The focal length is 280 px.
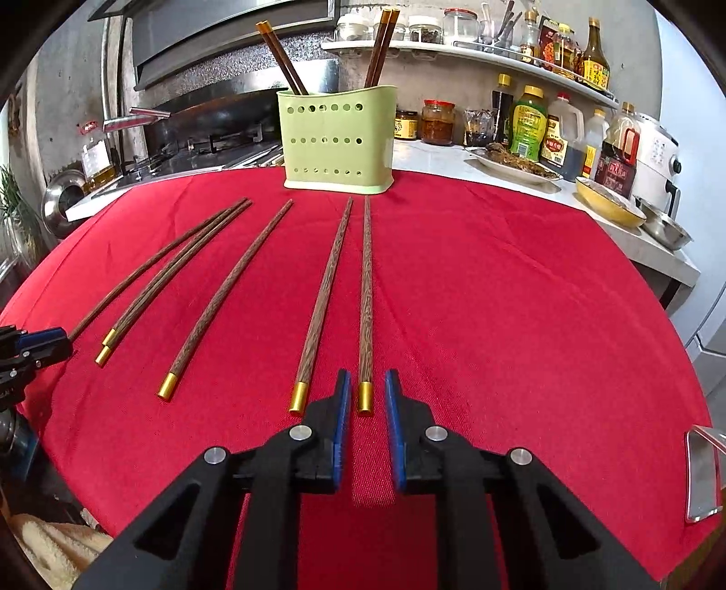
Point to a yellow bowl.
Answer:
(608,200)

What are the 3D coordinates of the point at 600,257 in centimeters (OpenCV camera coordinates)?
(27.7, -6.3, 24.1)

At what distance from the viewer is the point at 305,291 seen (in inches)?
7.27

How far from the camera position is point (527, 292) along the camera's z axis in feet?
0.619

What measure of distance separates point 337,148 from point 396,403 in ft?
0.979

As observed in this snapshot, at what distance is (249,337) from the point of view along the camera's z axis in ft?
0.507

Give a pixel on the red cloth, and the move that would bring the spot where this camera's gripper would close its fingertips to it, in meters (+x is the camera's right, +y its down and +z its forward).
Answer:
(499, 318), offset (0.086, -0.031, 0.040)

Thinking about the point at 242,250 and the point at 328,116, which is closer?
the point at 242,250

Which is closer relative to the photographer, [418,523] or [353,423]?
[418,523]

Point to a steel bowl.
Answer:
(665,227)

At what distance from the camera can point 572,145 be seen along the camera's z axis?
1.616 ft

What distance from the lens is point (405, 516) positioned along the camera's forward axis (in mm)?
88

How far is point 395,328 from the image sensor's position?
162 millimetres

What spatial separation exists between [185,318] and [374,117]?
272 millimetres

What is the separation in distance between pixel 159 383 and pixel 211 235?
0.554 ft

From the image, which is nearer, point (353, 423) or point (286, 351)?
point (353, 423)

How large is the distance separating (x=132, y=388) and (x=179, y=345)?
4.4 centimetres

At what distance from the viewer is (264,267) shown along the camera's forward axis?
0.205 m

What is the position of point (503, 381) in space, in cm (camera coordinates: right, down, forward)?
(7.4, 3.8, 13.5)

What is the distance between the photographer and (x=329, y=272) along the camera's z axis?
195 mm
